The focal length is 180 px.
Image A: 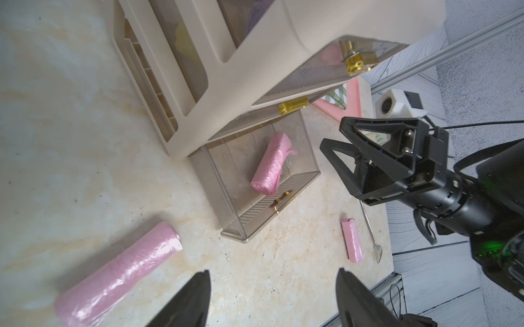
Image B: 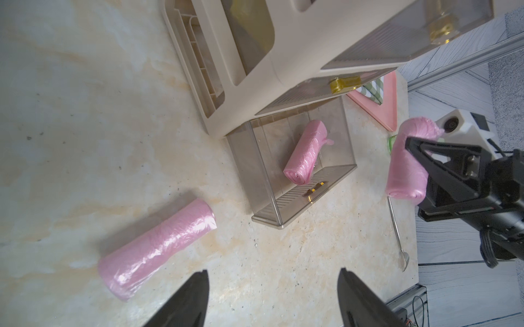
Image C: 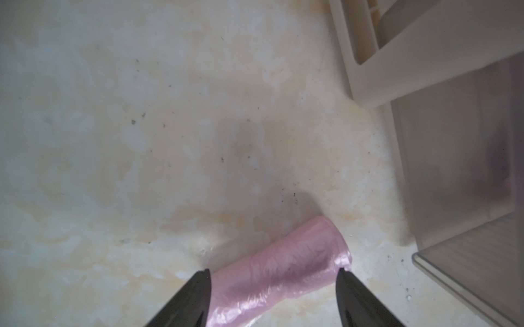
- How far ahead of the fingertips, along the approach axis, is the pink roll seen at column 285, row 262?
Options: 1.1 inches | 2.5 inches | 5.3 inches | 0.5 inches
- 0.5 inches
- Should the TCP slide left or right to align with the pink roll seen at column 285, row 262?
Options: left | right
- right
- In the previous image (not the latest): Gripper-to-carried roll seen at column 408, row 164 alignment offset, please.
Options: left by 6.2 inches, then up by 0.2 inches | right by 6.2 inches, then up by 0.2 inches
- right by 6.2 inches, then up by 0.2 inches
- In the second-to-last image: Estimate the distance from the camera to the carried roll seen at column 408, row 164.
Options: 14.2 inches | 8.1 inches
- 8.1 inches
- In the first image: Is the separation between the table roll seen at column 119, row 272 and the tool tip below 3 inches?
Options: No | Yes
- No
